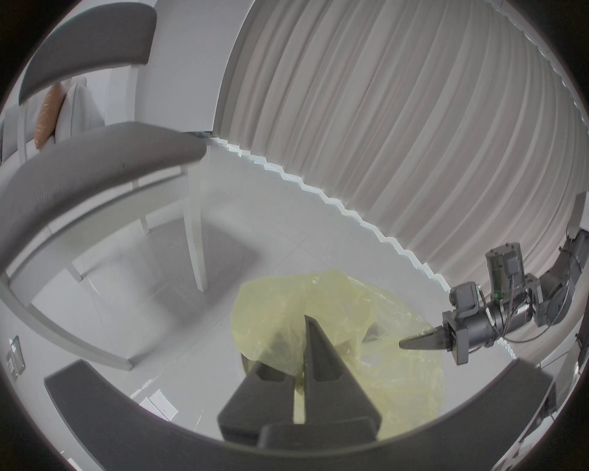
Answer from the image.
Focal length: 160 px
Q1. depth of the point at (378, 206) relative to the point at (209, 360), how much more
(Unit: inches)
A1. Subtracting the depth of the point at (209, 360) from that of the point at (378, 206) gives 31.7 in.

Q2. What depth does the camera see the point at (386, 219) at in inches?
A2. In this image, the depth of the point at (386, 219) is roughly 45.4 in.

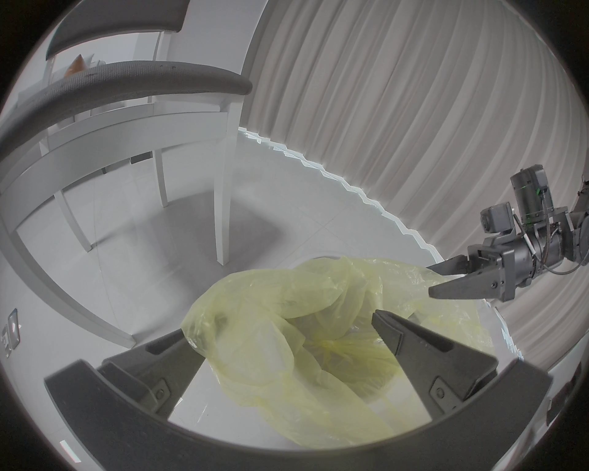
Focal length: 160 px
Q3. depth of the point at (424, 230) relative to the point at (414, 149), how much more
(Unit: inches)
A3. Subtracting the depth of the point at (414, 149) from that of the point at (424, 230) gives 7.0 in.

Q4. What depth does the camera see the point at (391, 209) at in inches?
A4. In this image, the depth of the point at (391, 209) is roughly 43.9 in.

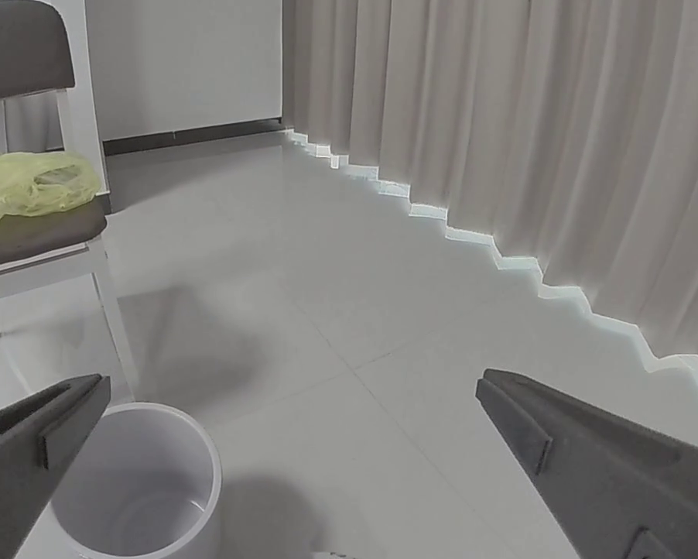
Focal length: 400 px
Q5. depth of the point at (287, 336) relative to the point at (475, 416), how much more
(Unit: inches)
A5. Subtracting the depth of the point at (475, 416) from that of the point at (287, 336) gives 5.9 in.

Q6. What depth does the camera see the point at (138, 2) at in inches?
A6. In this image, the depth of the point at (138, 2) is roughly 59.2 in.

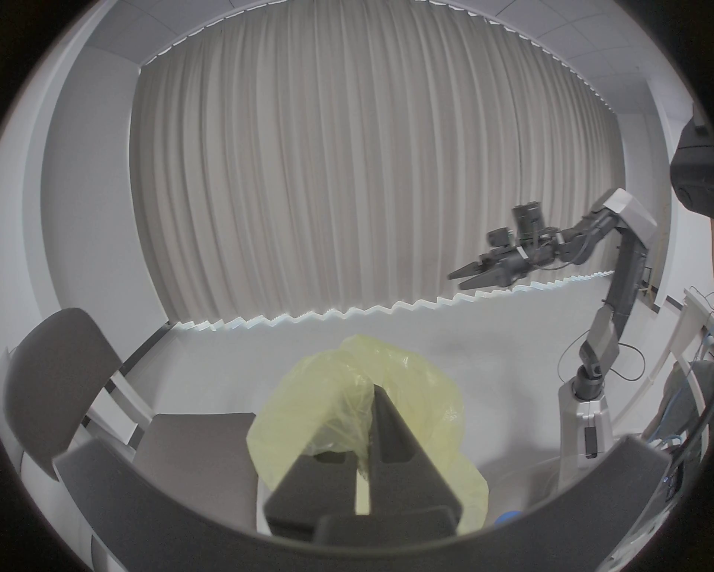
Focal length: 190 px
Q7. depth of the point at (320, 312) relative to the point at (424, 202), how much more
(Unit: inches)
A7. Subtracting the depth of the point at (424, 202) from that of the point at (320, 312) gives 12.0 in.

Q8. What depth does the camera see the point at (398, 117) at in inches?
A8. In this image, the depth of the point at (398, 117) is roughly 40.4 in.

